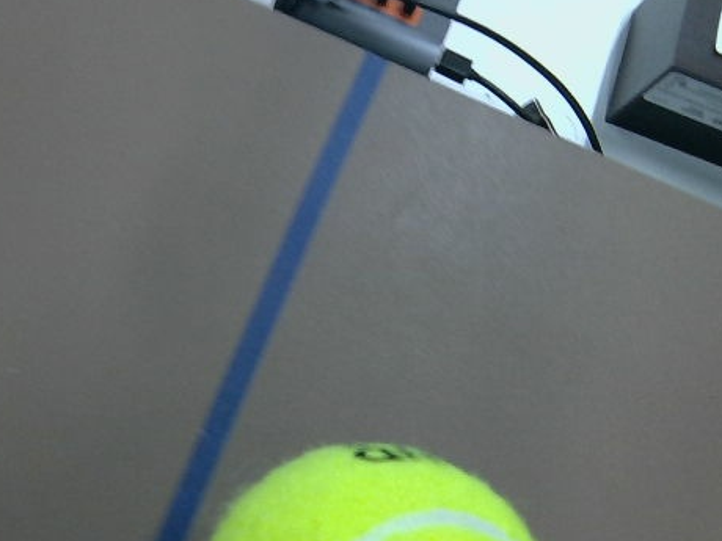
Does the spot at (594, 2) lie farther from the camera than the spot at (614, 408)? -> Yes
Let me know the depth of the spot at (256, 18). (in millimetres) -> 297
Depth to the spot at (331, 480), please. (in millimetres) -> 148
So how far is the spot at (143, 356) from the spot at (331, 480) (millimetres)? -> 140
